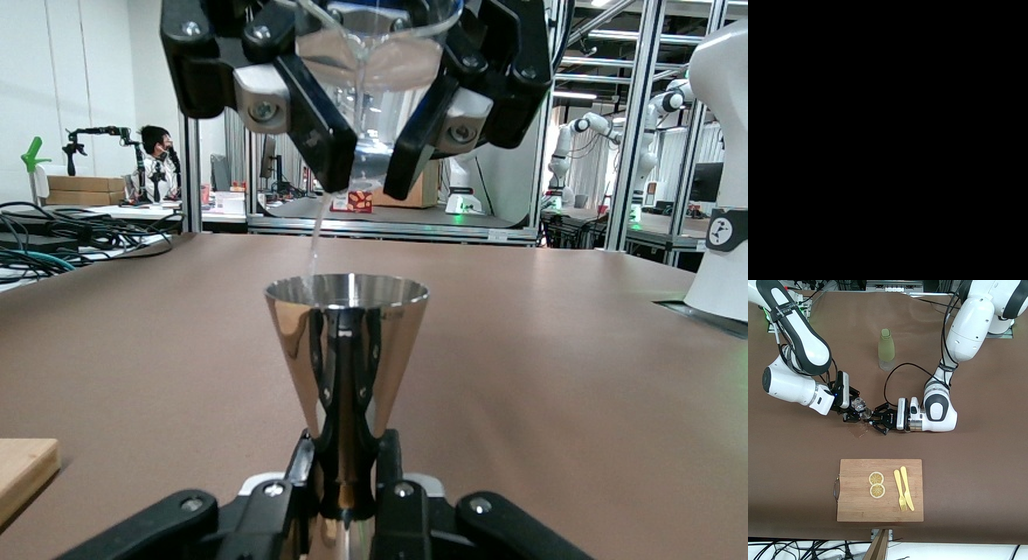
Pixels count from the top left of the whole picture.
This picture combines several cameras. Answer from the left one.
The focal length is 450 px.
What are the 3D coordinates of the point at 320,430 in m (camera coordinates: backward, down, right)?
(-0.125, 0.040, -0.016)

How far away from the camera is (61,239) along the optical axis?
861mm

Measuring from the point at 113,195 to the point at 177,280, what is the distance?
1765mm

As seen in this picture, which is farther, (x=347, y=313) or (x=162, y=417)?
(x=162, y=417)

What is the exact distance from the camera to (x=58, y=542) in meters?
0.201

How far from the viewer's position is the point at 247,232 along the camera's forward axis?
1.753 metres

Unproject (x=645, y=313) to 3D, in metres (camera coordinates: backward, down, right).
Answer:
(-0.635, 0.041, 0.376)

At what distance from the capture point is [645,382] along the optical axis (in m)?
0.405

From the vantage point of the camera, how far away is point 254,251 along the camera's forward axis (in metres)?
1.000

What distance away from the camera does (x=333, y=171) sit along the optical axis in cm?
17.4

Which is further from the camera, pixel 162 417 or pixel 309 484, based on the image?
pixel 162 417

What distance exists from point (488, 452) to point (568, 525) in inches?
2.62

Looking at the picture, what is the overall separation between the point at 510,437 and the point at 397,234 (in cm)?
148.4

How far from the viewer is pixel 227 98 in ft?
0.594

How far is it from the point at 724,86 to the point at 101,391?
32.07 inches

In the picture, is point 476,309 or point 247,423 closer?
point 247,423

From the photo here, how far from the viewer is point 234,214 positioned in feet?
5.952

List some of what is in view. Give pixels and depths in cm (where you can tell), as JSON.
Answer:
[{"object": "glass", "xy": [374, 53]}, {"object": "jigger", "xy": [347, 339], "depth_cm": 11.0}]
